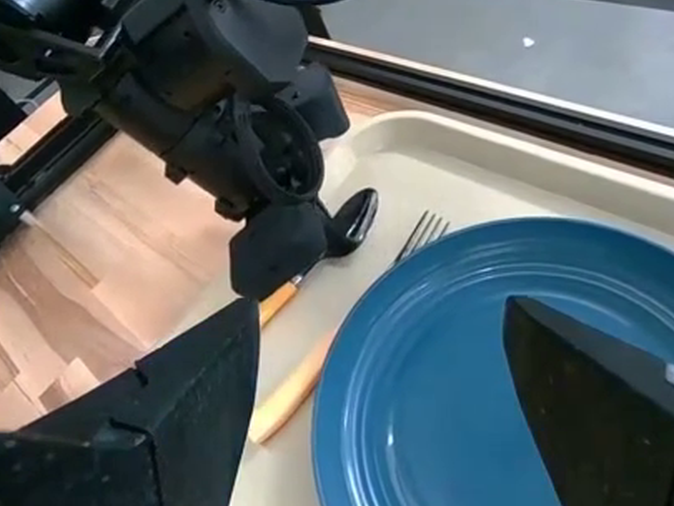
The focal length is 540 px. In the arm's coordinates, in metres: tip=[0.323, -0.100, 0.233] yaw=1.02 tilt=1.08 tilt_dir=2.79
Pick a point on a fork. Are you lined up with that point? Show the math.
Fork: pixel (278, 408)
Where the gripper would land if lowered straight down: below the image
Gap right in the image ≈ -0.138 m
Gap up in the image ≈ 0.075 m
Image right, in the arm's axes = (cos(yaw), sin(yaw)) = (cos(1.02), sin(1.02)) = (0.523, 0.852)
Image up, in the arm's axes = (-sin(yaw), cos(yaw)) = (-0.852, 0.523)
Move = gap right · image right + gap up · image up = -0.138 · (0.523, 0.852) + 0.075 · (-0.852, 0.523) = (-0.136, -0.078) m
New position = tip + move = (0.323, -0.100) + (-0.136, -0.078) = (0.187, -0.178) m
Distance to move = √((-0.136)² + (-0.078)²) = 0.157 m
Lined up (within 0.02 m)? 0.157 ≥ 0.02, so no
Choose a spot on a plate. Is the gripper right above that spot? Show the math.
Plate: pixel (425, 455)
Where the gripper would land if lowered straight down: below the image
Gap right in the image ≈ -0.045 m
Gap up in the image ≈ 0.038 m
Image right, in the arm's axes = (cos(yaw), sin(yaw)) = (cos(1.02), sin(1.02)) = (0.523, 0.852)
Image up, in the arm's axes = (-sin(yaw), cos(yaw)) = (-0.852, 0.523)
Move = gap right · image right + gap up · image up = -0.045 · (0.523, 0.852) + 0.038 · (-0.852, 0.523) = (-0.056, -0.018) m
New position = tip + move = (0.323, -0.100) + (-0.056, -0.018) = (0.267, -0.118) m
Distance to move = √((-0.056)² + (-0.018)²) = 0.059 m
Lined up (within 0.02 m)? 0.059 ≥ 0.02, so no
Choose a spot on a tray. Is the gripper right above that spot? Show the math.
Tray: pixel (473, 172)
Where the gripper would land if lowered straight down: below the image
Gap right in the image ≈ 0.016 m
Gap up in the image ≈ 0.247 m
Image right, in the arm's axes = (cos(yaw), sin(yaw)) = (cos(1.02), sin(1.02)) = (0.523, 0.852)
Image up, in the arm's axes = (-sin(yaw), cos(yaw)) = (-0.852, 0.523)
Move = gap right · image right + gap up · image up = 0.016 · (0.523, 0.852) + 0.247 · (-0.852, 0.523) = (-0.202, 0.143) m
New position = tip + move = (0.323, -0.100) + (-0.202, 0.143) = (0.121, 0.043) m
Distance to move = √((-0.202)² + 0.143²) = 0.247 m
Lined up (within 0.02 m)? 0.247 ≥ 0.02, so no
